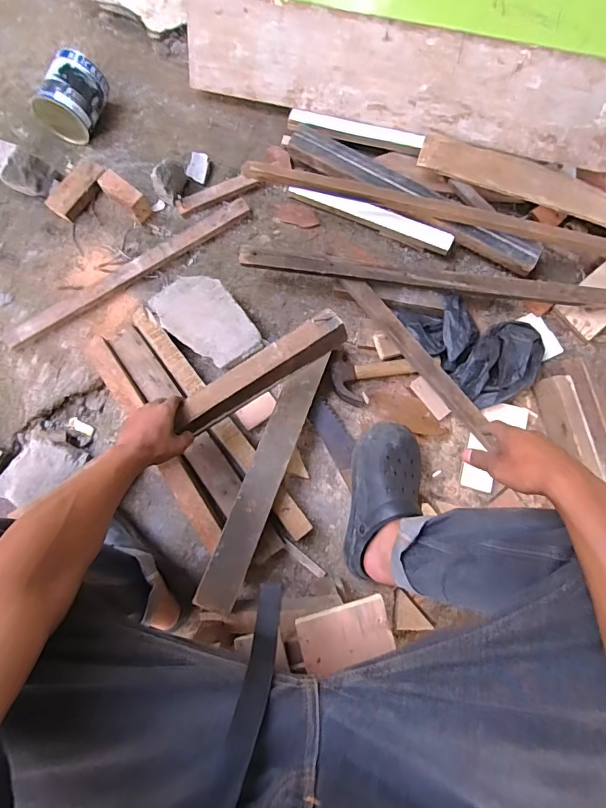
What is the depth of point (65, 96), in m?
0.868
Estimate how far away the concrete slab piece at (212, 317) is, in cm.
80.3
